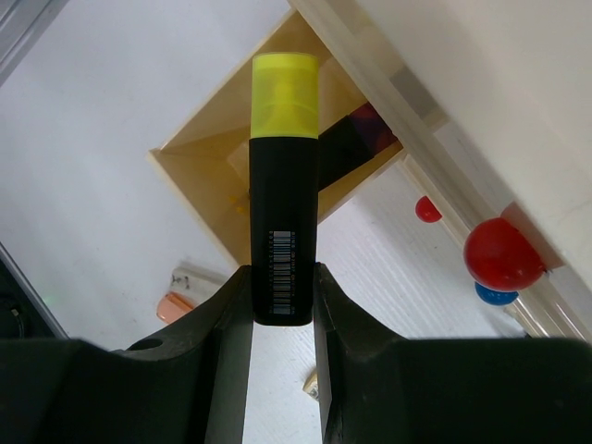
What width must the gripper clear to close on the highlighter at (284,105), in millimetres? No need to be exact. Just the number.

26

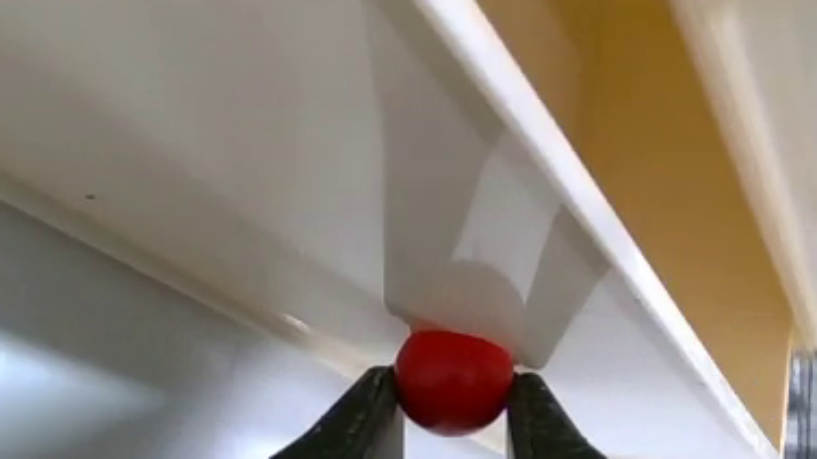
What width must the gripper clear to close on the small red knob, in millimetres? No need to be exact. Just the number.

18

